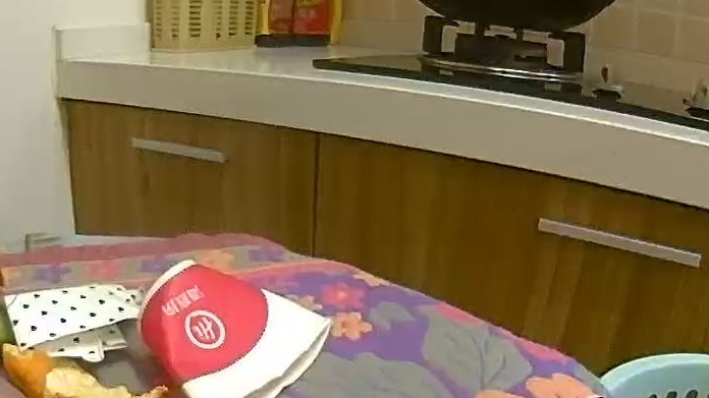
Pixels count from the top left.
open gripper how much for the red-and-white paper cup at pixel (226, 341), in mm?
Approximately 78 millimeters
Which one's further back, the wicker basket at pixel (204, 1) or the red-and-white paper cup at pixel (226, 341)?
The wicker basket
